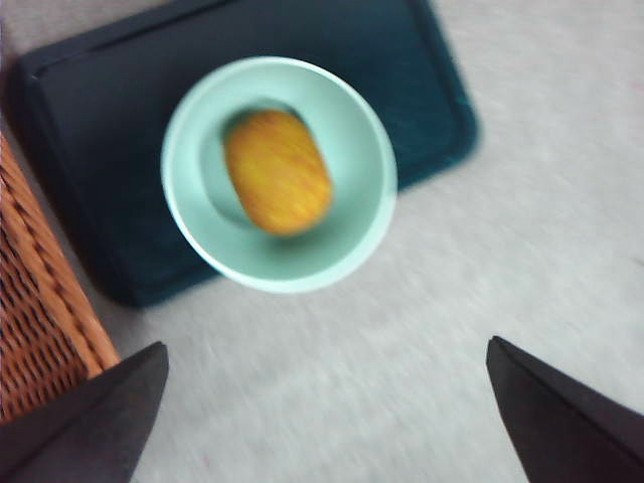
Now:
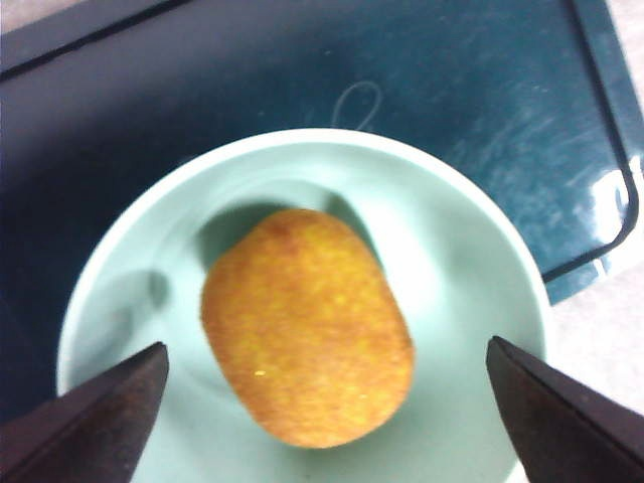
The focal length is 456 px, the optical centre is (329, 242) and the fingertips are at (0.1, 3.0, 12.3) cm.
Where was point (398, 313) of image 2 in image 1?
[321, 161]
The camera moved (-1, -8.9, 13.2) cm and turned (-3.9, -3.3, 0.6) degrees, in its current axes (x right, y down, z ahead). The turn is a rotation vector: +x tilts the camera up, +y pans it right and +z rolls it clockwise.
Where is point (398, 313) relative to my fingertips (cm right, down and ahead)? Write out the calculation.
Match in image 1: (321, 161)
Lens distortion: small
Corrected for the turn = (321, 161) rotated by (3.9, 3.3, -0.6) degrees = (346, 128)
Shift in y = 128 - 313 = -185 px
Pixels from centre = 128 - 242 = -114 px
Depth = (focal length × move down - pixels from centre × move ahead) / shift = (456 × (-8.9) - (-114) × 13.2) / (-185) = (-4058.4 - (-1504.8)) / (-185) = -2553.6 / (-185) = 13.8 cm
Right of the camera = (x - centre x) × depth / focal length = (398 - 329) × 13.8 / 456 = 2.1 cm
Down from the camera = (y - centre y) × depth / focal length = (313 - 242) × 13.8 / 456 = 2.1 cm
From the fingertips = (right, down, depth) - fingertips = (2.1, 2.1, 13.8) - (0.1, 3.0, 12.3) = (2.0, -0.9, 1.5) cm
Between the fingers? no
